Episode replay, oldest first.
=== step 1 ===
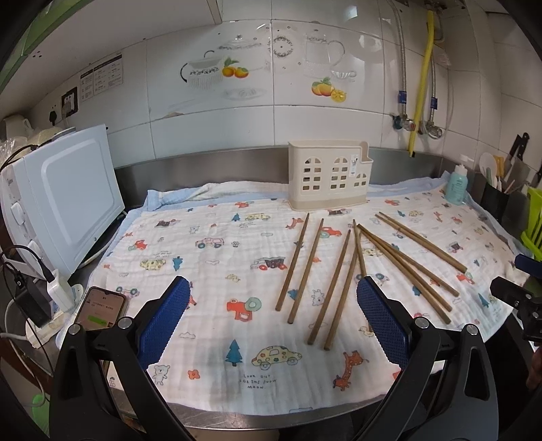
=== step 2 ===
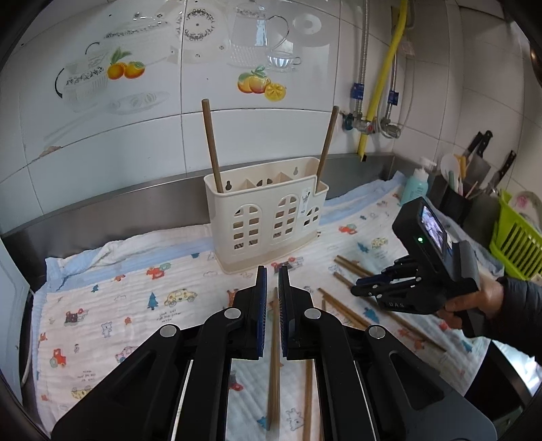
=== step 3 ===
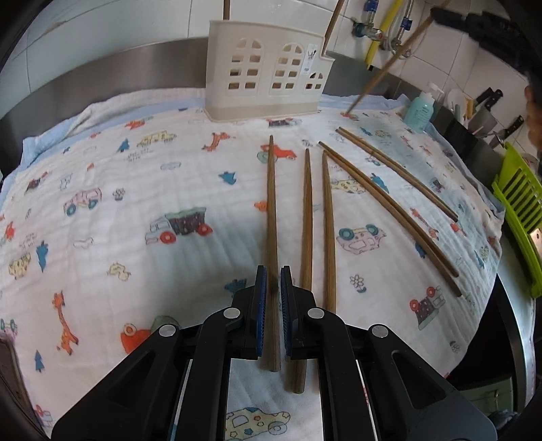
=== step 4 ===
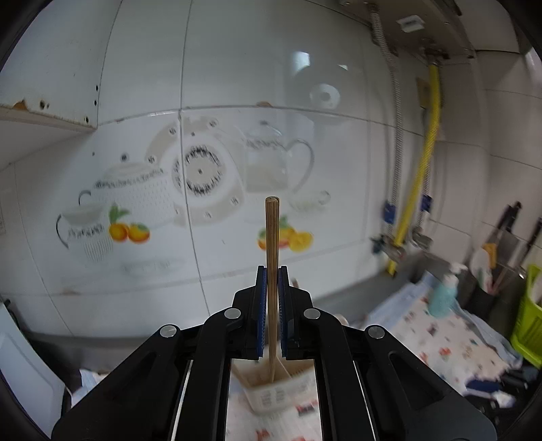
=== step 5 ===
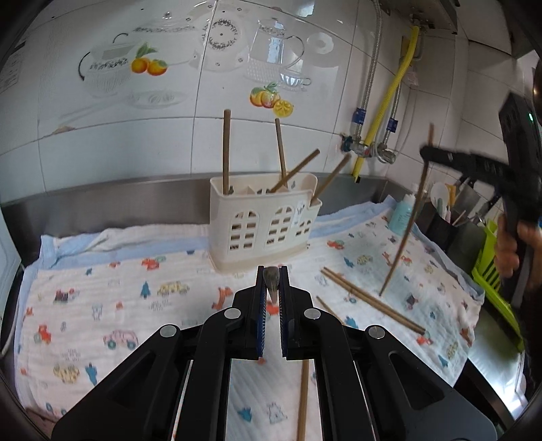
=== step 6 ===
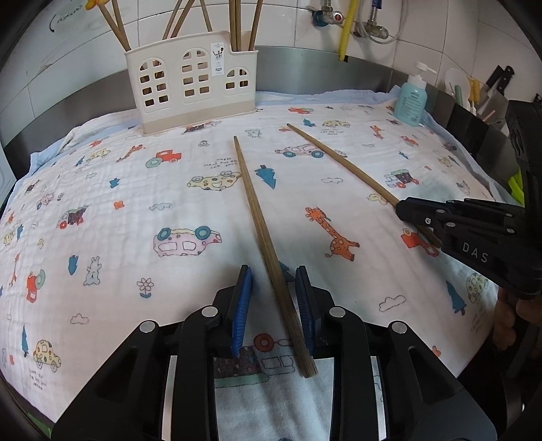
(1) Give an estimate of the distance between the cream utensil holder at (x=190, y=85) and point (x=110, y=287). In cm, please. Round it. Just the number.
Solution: 27
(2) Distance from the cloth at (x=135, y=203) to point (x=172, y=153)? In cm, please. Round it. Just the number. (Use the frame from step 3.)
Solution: 8
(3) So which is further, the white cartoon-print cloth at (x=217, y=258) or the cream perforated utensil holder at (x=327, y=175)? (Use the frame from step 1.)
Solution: cream perforated utensil holder
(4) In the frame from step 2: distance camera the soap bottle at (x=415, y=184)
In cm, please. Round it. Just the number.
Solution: 48
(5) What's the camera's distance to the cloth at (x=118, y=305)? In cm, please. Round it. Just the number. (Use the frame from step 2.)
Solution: 23
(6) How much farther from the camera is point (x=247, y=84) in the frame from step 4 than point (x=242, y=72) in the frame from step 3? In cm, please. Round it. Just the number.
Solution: 4
